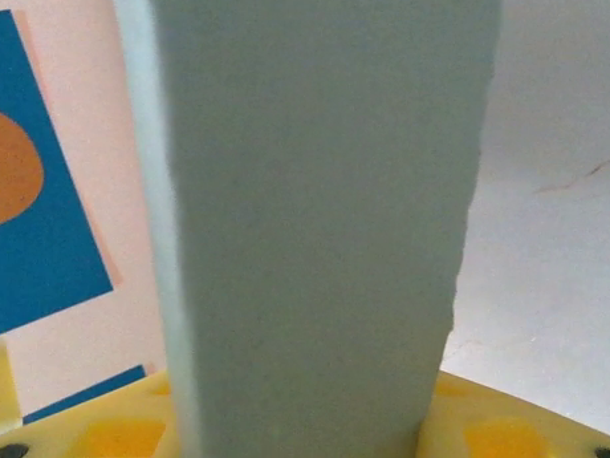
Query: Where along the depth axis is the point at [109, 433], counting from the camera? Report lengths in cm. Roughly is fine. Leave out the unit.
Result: 7
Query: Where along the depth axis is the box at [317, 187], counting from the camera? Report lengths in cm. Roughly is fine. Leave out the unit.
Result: 5
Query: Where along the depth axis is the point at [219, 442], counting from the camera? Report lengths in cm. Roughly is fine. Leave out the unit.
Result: 6
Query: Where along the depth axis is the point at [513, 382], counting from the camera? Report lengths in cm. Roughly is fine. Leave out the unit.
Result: 22
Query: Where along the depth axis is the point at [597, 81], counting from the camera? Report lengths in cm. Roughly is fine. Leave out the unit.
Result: 14
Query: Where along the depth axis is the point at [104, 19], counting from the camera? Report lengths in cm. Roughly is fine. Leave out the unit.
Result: 72
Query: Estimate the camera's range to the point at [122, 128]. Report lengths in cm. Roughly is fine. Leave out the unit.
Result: 74
